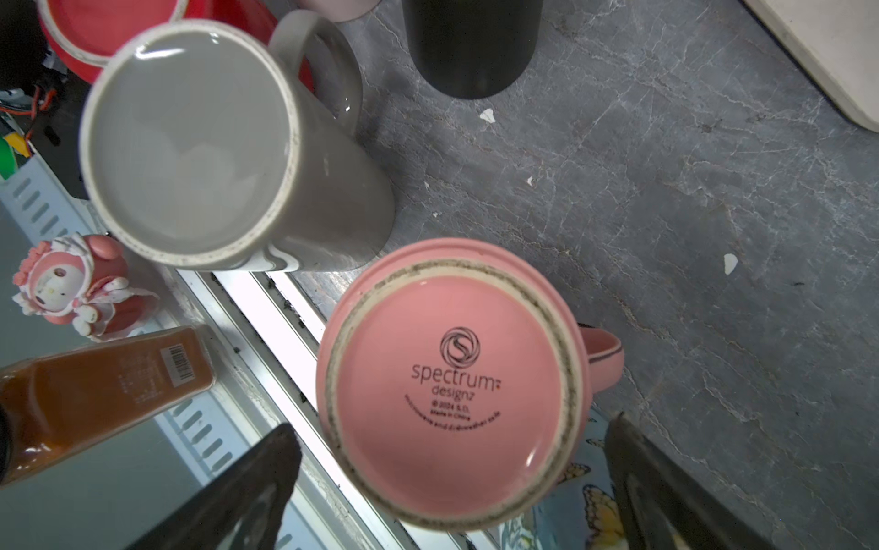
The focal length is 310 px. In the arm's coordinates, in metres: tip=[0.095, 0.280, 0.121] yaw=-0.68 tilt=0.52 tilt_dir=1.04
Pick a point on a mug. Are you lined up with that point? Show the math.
Mug: at (462, 369)
Going straight down, the gripper lands at: (462, 353)
Offset right in the picture ≈ 0.005 m
Offset up in the picture ≈ 0.023 m, after correcting for the viewing angle (in raw pixels, the point is below the landing spot)
Picture right, in the arm's axes = (cos(yaw), sin(yaw)) = (cos(-0.68), sin(-0.68)) = (0.778, -0.629)
Picture up, in the arm's axes = (-sin(yaw), cos(yaw)) = (0.629, 0.778)
Move = offset right * picture right + offset up * picture up = 0.005 * (0.778, -0.629) + 0.023 * (0.629, 0.778) = (0.018, 0.015) m
Target = tip + move = (0.095, 0.280) + (0.018, 0.015) = (0.113, 0.295) m
Distance to move = sqrt(0.018^2 + 0.015^2) = 0.023 m
Lined up (within 0.02 m)? 0.023 >= 0.02, so no
